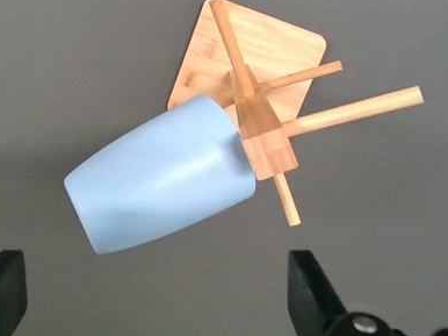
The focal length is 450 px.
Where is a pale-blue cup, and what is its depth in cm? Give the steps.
Pixel: (178, 170)
Opposite edges: (135, 129), (184, 226)
Span in the image = √((184 − 135)² + (226 − 129)²) = 109 px
True span ≈ 6.9 cm
Depth = focal length × true span / span in the image = 450 × 6.9 / 109 = 28.5 cm
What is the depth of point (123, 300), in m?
0.65
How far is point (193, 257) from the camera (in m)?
0.63
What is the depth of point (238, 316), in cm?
64.0
